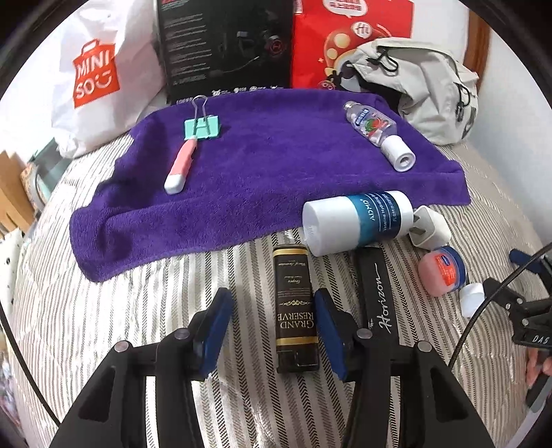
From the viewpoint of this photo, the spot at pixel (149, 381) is 0.09 metres away.
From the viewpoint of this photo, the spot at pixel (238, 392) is 0.09 metres away.
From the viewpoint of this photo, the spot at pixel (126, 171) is 0.14 metres away.
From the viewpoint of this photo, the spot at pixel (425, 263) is 0.12 metres away.
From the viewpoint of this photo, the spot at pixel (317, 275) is 0.13 metres away.
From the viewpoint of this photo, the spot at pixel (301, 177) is 0.18 metres away.
